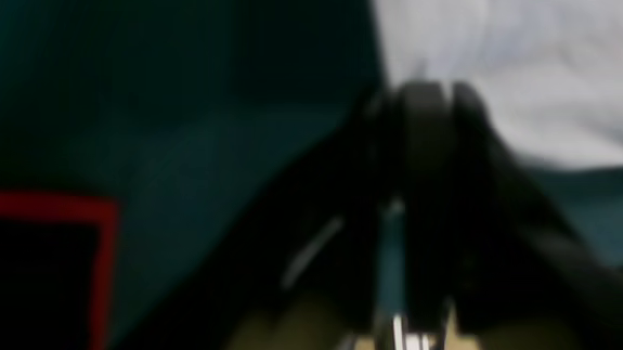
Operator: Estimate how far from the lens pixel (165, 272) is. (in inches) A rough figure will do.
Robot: 5 inches
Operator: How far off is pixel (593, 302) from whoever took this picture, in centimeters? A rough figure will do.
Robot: 6 centimeters
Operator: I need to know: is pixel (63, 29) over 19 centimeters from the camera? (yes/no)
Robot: no
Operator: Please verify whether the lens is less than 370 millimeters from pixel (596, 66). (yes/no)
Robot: yes
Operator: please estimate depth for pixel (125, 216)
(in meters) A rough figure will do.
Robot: 0.14 meters
